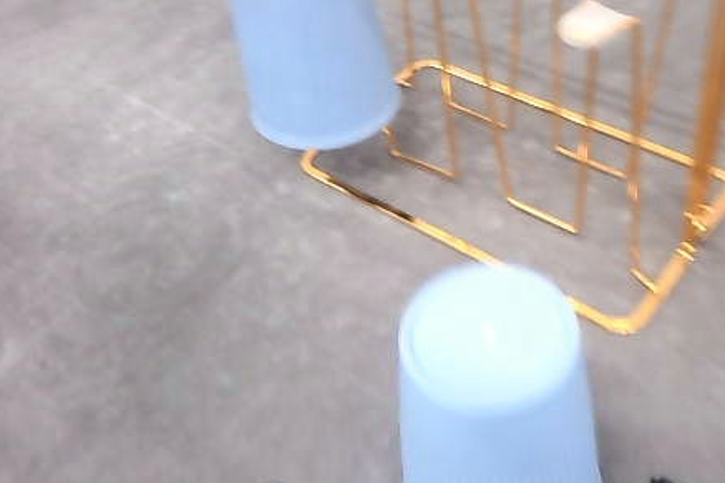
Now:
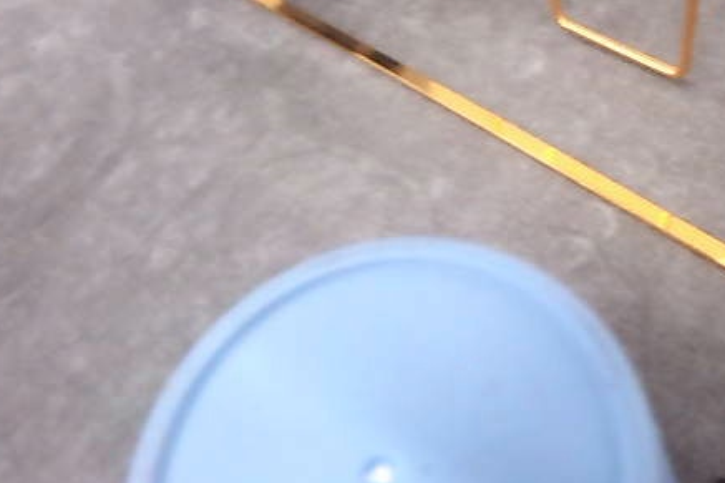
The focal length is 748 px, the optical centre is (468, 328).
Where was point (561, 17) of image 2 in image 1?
[510, 197]
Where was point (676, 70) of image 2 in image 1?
[574, 228]
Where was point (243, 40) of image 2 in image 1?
[314, 202]
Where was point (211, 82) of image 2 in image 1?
[296, 224]
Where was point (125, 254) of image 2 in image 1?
[249, 321]
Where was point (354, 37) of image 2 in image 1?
[386, 202]
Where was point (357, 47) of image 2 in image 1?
[389, 208]
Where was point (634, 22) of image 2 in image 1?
[551, 202]
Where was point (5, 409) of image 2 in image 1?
[177, 408]
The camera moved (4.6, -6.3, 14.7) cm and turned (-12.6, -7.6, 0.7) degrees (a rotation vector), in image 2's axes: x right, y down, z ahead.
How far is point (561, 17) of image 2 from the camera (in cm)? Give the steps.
In image 1: (510, 197)
Lens distortion: small
Without the rotation = (510, 197) rotated by (12.6, 7.6, -0.7) degrees = (615, 12)
Shift in x = 615 - 561 = 54 px
Pixels from centre = 615 - 468 = 147 px
Depth = (focal length * move right - pixels from centre * move ahead) / shift = (748 * 4.6 - 147 * 14.7) / 54 = (3440.8 - 2160.9) / 54 = 1279.9 / 54 = 23.7 cm
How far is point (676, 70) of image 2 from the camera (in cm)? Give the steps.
In image 1: (574, 228)
Lens distortion: small
Without the rotation = (574, 228) rotated by (12.6, 7.6, -0.7) degrees = (685, 45)
Shift in y = 45 - 70 = -25 px
Pixels from centre = 45 - 328 = -283 px
Depth = (focal length * move down - pixels from centre * move ahead) / shift = (748 * (-6.3) - (-283) * 14.7) / (-25) = (-4712.4 - (-4160.1)) / (-25) = -552.3 / (-25) = 22.1 cm
